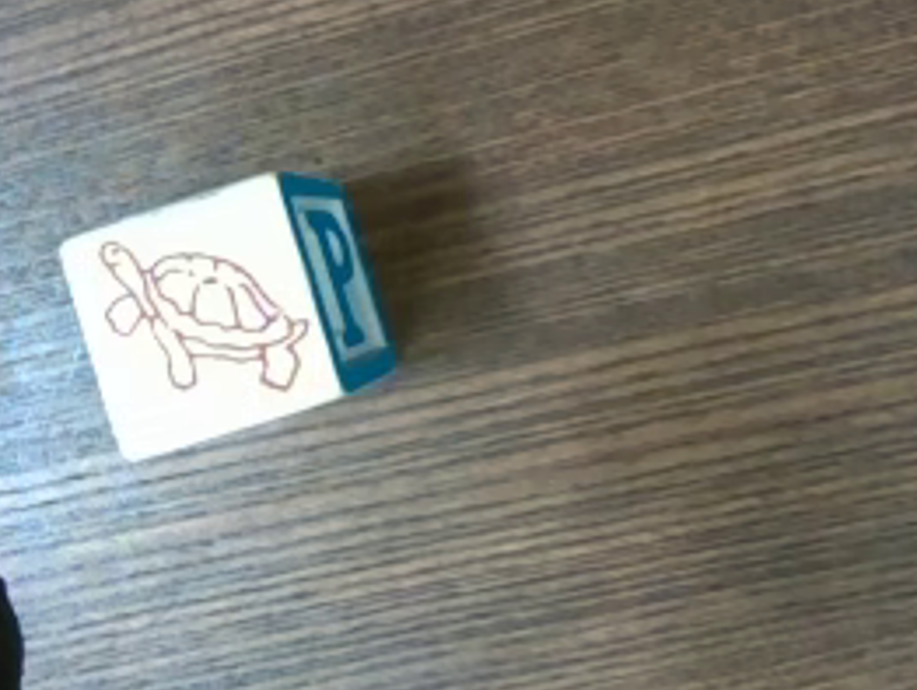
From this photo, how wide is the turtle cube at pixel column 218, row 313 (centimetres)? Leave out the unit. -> 3.8
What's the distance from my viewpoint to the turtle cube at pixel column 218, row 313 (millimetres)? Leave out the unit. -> 142
